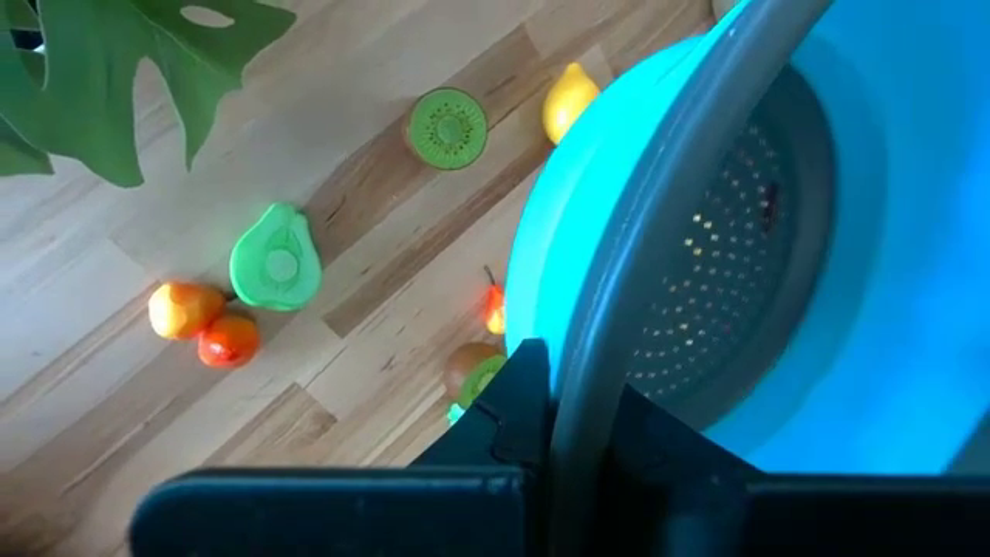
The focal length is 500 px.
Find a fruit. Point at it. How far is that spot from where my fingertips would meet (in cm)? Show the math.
Where the fingertips would meet: pixel (544, 370), depth ≈ 11.0 cm
Fruit: pixel (183, 304), depth ≈ 25.9 cm
Ahead = object depth − fingertip depth = 25.9 − 11.0 = 14.9 cm
Right of the fingertips ≈ -17.4 cm
Down from the fingertips ≈ -0.8 cm
Straight-line distance = √(ahead² + right² + down²) = √(14.9² + (-17.4)² + (-0.8)²) = 22.9 cm
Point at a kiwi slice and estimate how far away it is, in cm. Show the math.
Location: (449, 121)
Edges: (447, 88), (447, 169)
Size in the image = 169 − 88 = 81 px
Real size ≈ 4.6 cm
Depth = focal length × real size / size in the image = 500 × 4.6 / 81 = 28.4 cm
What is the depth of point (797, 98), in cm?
13.5
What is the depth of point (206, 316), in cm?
26.8
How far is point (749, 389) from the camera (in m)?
0.17
